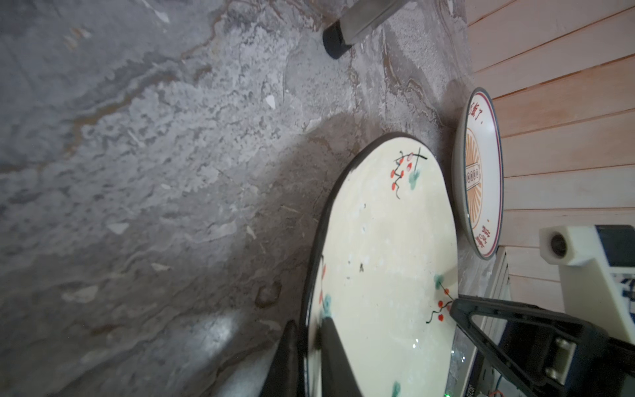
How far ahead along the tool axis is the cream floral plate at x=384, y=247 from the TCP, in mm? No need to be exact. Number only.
60

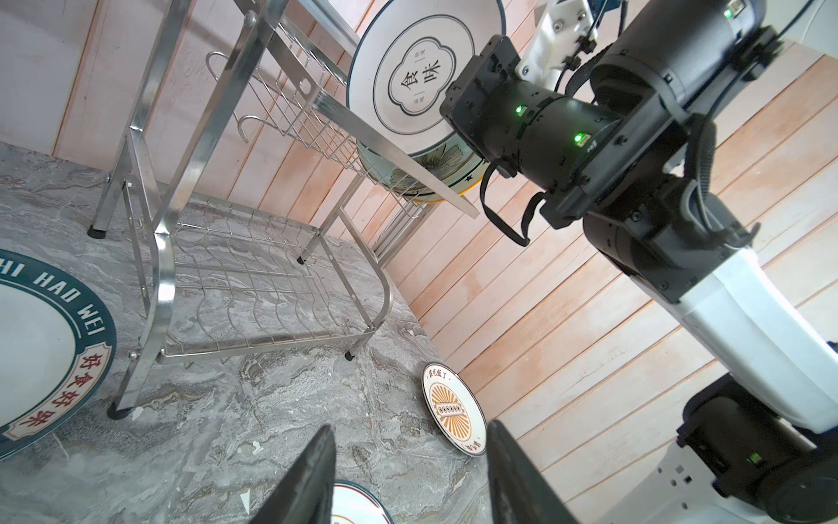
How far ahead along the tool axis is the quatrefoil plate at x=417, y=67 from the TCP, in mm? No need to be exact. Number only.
343

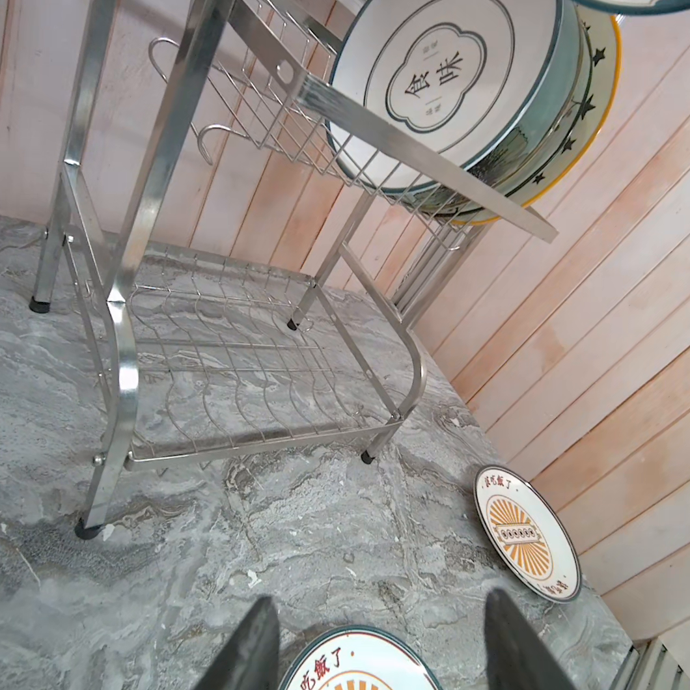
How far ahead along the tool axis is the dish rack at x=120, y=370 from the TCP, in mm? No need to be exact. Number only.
167

